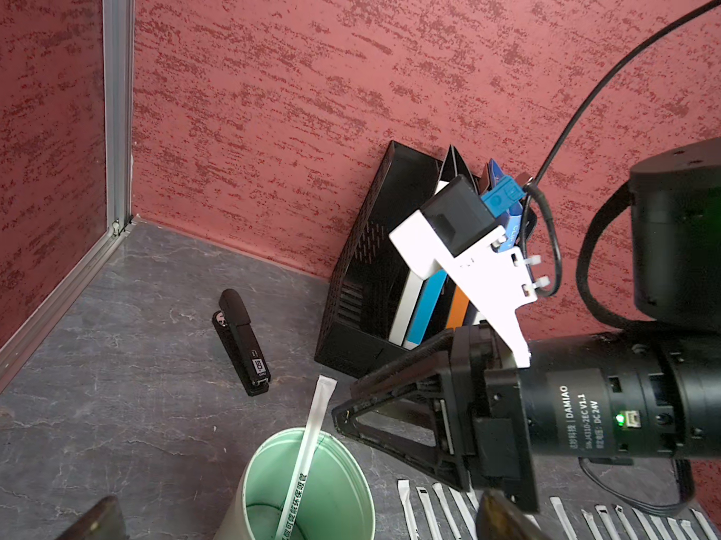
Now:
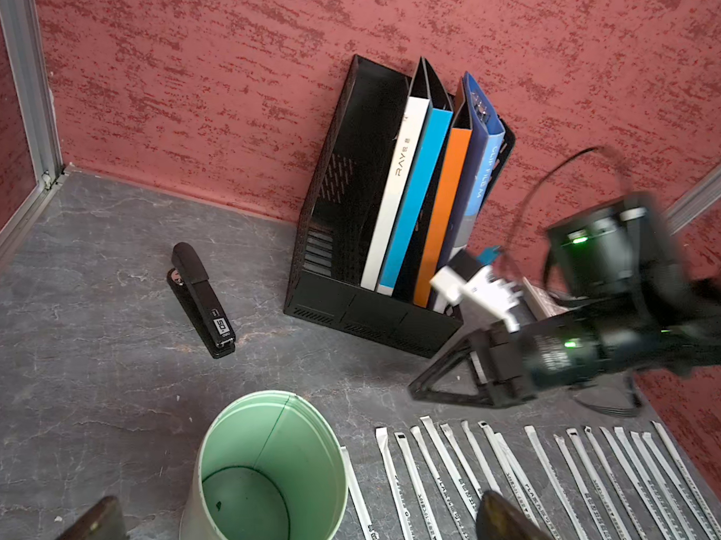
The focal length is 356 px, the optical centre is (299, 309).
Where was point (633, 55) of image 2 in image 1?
[647, 151]
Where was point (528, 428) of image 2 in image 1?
[554, 500]
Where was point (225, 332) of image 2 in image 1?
[261, 372]
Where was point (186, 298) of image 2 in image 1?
[228, 339]
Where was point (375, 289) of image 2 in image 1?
[402, 345]
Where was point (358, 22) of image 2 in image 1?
[396, 115]
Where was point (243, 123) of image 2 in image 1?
[289, 190]
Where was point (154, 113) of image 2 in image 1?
[214, 178]
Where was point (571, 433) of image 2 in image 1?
[600, 510]
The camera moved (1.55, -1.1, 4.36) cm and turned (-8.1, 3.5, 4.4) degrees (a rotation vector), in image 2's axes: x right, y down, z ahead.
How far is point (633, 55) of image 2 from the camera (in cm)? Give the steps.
Same point in image 1: (647, 151)
Lens distortion: small, but non-square pixels can throw off triangulation
Depth by eye ≈ 53.4 cm
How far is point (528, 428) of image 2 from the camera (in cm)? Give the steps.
Same point in image 1: (554, 500)
Lens distortion: small, but non-square pixels can throw off triangulation
Depth by eye ≈ 54.6 cm
